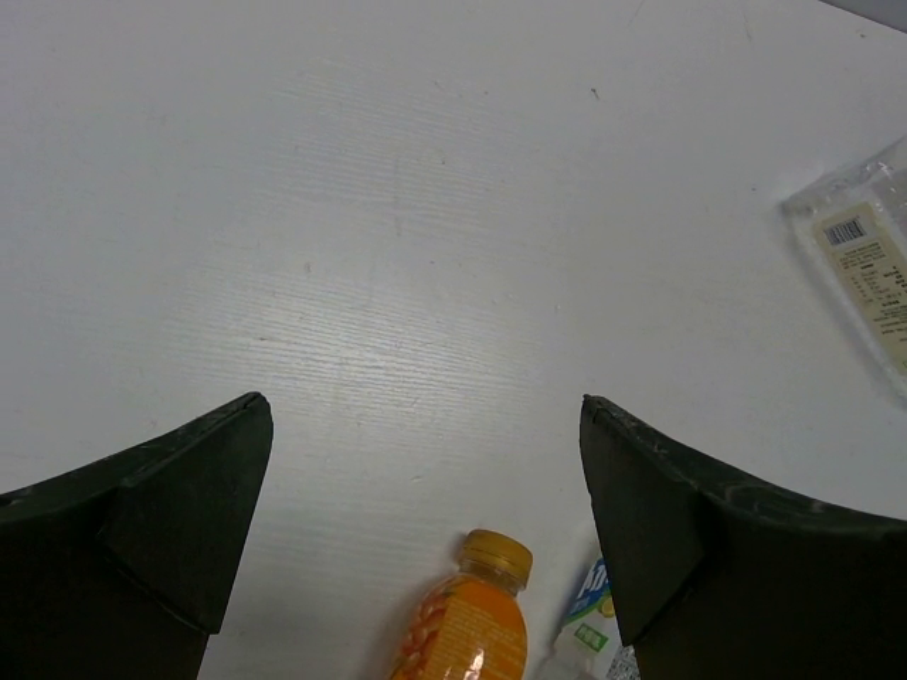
Input: Where in the image do you see the orange bottle, and how far from the camera (in m)?
Output: column 461, row 624, 0.272 metres
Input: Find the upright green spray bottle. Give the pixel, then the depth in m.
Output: I'd need a view that shows the upright green spray bottle, and this one doesn't.
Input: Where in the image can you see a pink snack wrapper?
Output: This photo doesn't show any pink snack wrapper.
